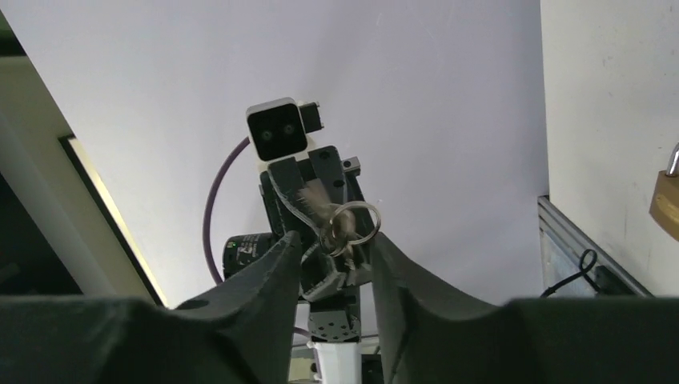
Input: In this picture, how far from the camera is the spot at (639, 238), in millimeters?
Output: Roughly 394 millimeters
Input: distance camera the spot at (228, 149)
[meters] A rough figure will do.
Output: Roughly 0.70 meters
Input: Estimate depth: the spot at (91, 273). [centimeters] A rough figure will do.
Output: Roughly 239 centimeters
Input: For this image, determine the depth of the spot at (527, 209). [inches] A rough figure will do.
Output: Roughly 28 inches
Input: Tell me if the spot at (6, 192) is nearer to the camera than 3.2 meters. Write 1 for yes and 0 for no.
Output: 1
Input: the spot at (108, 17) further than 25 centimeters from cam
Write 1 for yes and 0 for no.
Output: 1
